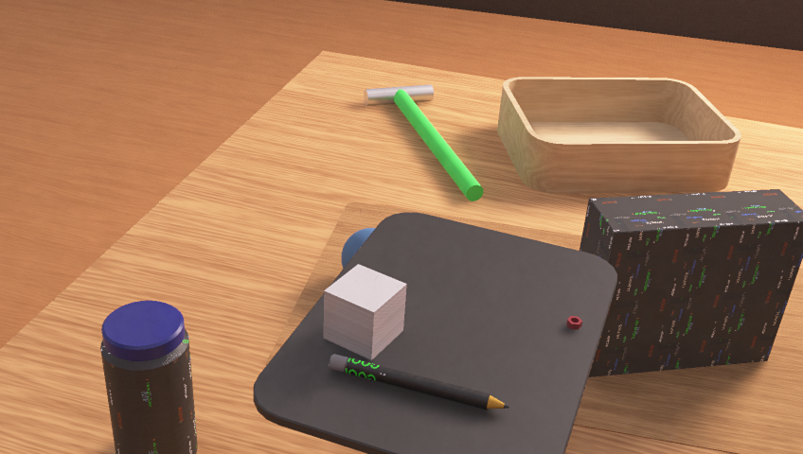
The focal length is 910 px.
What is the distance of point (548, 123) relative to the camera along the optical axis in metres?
1.429

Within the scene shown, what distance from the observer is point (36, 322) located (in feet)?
3.086

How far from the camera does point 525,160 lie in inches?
49.17

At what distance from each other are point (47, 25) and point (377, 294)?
3.469 m

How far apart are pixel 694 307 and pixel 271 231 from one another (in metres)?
0.505

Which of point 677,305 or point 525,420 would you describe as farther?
point 677,305

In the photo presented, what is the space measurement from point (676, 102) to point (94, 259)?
1.494 metres

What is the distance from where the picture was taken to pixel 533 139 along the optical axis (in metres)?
1.219

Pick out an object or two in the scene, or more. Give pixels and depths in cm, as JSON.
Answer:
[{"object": "pen", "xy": [415, 382], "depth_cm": 59.5}, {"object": "jar", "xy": [149, 379], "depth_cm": 70.7}]

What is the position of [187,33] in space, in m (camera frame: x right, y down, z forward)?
(-0.865, -0.781, 3.682)

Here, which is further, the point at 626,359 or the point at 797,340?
the point at 797,340

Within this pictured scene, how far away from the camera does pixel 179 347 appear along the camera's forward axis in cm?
72.1

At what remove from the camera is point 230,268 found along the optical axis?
3.426 ft

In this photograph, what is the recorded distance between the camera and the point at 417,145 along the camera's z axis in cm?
134.4

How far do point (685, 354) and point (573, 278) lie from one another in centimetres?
26.3

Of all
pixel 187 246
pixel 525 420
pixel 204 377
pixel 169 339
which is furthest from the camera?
pixel 187 246

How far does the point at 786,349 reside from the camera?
972mm

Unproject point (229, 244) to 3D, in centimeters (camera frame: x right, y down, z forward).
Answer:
(-20.5, 2.1, 108.6)
